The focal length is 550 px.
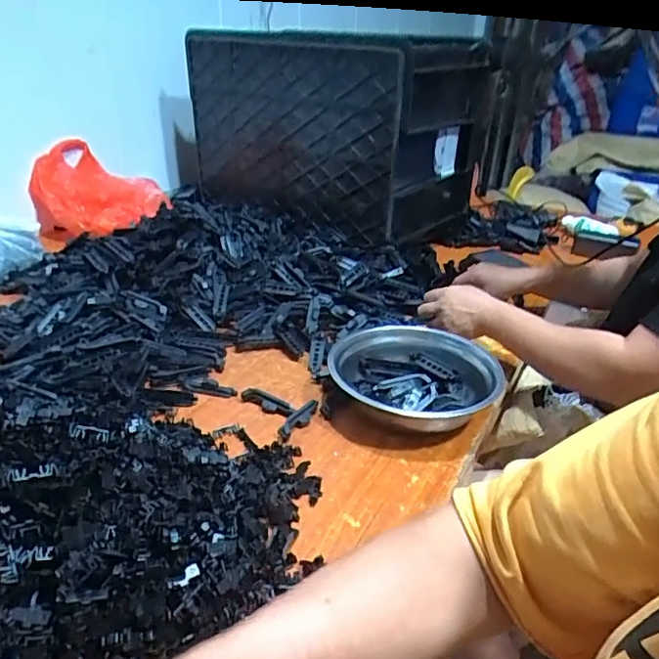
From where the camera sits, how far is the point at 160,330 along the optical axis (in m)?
0.794

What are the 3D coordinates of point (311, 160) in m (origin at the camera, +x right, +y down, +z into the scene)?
(-0.040, -0.373, 1.213)

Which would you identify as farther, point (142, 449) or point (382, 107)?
point (382, 107)

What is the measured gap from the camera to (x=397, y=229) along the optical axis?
114.5 cm

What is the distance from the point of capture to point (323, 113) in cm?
118.5

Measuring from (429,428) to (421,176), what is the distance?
2.410 feet

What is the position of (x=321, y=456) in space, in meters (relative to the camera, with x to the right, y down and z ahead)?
(-0.009, 0.137, 0.595)

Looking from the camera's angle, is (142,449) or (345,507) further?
(345,507)

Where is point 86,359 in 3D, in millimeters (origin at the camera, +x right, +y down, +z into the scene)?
(-304, 37, 686)

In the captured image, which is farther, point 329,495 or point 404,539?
point 329,495

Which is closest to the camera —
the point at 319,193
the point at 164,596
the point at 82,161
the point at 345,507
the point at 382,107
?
the point at 164,596

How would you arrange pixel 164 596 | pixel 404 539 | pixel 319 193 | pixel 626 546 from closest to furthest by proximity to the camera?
pixel 626 546
pixel 404 539
pixel 164 596
pixel 319 193

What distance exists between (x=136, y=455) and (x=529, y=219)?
3.908ft

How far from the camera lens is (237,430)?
0.621 meters

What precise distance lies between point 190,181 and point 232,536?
1414 millimetres

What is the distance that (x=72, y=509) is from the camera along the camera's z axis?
0.412m

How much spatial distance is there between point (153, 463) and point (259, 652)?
0.235 meters

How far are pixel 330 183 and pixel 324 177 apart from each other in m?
0.021

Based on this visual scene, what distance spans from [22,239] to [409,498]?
911 mm

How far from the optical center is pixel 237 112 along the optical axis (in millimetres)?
1400

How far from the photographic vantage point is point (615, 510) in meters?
0.260

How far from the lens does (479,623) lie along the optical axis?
31.1 centimetres

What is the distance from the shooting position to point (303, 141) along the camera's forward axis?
48.99 inches
